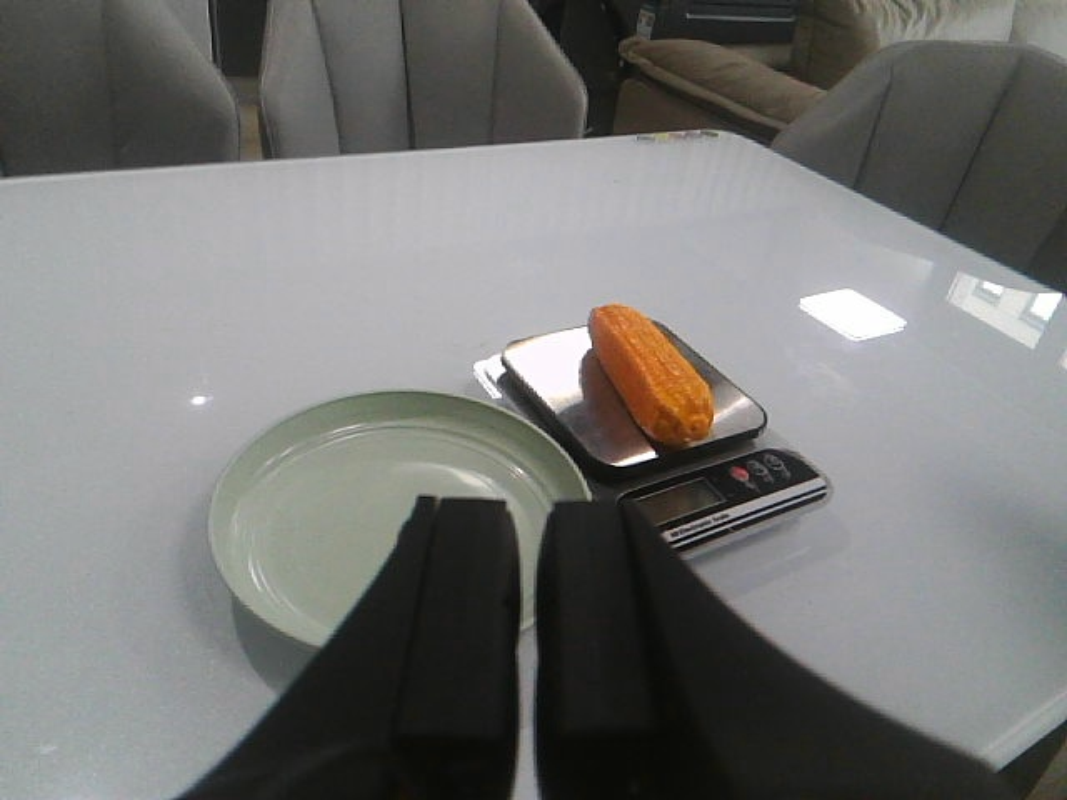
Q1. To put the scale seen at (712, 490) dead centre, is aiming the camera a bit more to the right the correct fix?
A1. Yes

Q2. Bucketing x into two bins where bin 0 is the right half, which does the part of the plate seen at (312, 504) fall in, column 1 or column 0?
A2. Column 1

